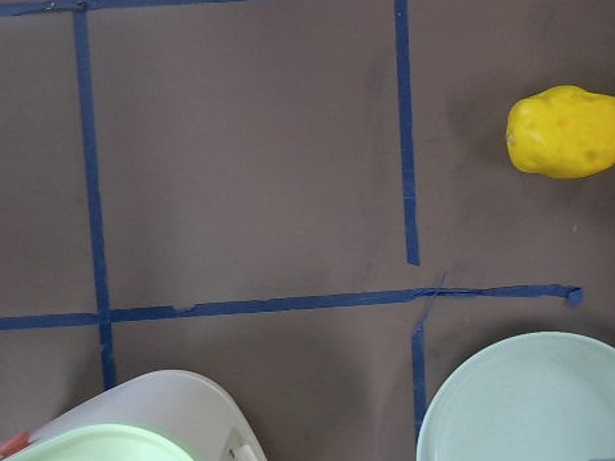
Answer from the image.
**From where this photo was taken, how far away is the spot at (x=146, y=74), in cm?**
Approx. 48.5 cm.

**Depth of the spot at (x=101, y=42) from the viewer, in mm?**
Approx. 485 mm.

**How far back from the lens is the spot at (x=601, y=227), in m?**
Approx. 0.474 m.

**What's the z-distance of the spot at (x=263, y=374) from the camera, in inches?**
Approx. 19.4 in.

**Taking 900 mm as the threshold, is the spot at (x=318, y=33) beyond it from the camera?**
No.

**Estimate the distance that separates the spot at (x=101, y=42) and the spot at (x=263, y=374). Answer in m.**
Approx. 0.286 m.

